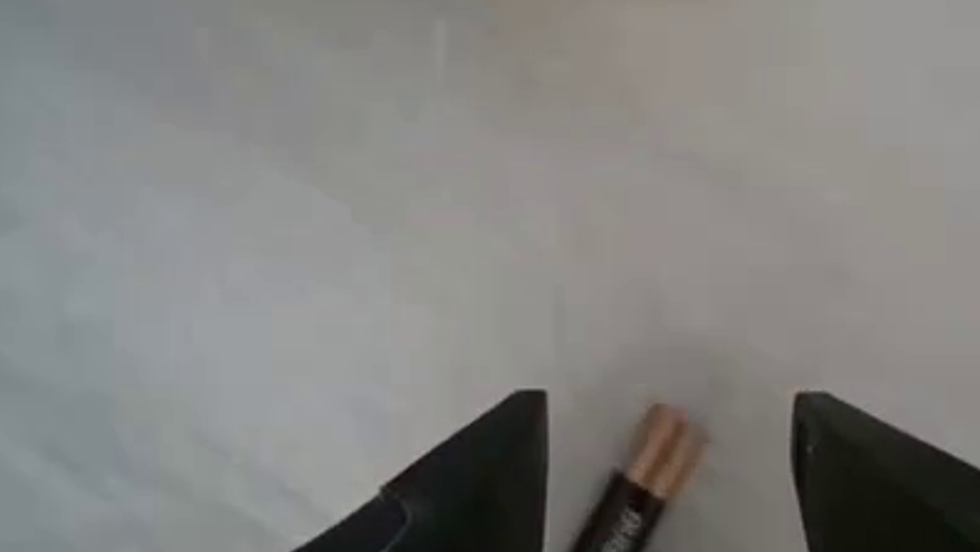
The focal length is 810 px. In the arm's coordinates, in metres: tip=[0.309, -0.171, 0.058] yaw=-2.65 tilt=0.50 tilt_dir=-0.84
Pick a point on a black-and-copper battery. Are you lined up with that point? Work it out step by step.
Black-and-copper battery: at (619, 518)
Going straight down, the gripper lands at: (683, 404)
Error right in the image ~ -0.012 m
Error up in the image ~ -0.023 m
Image right, in the arm's axes = (cos(yaw), sin(yaw)) = (cos(-2.65), sin(-2.65)) = (-0.882, -0.472)
Image up, in the arm's axes = (-sin(yaw), cos(yaw)) = (0.472, -0.882)
Move = error right * image right + error up * image up = -0.012 * (-0.882, -0.472) + (-0.023) * (0.472, -0.882) = (0.000, 0.026) m
New position = tip + move = (0.309, -0.171) + (0.000, 0.026) = (0.309, -0.145) m
Distance to move = sqrt(0.000**2 + 0.026**2) = 0.026 m
Lined up (within 0.02 m)? 0.026 >= 0.02, so no
